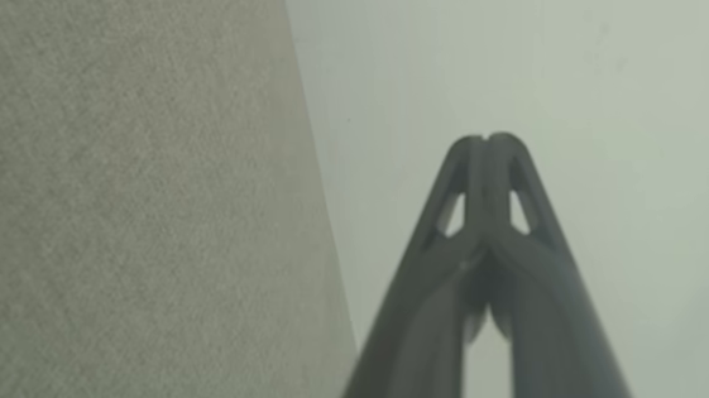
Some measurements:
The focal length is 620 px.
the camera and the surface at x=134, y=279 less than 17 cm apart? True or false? false
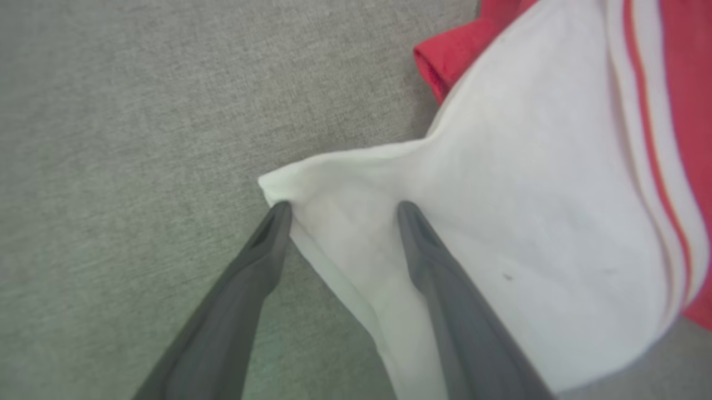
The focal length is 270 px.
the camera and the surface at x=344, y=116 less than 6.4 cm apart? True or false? false
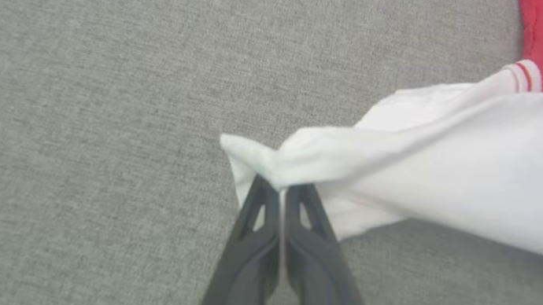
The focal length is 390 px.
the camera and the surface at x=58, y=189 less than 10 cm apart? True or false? false
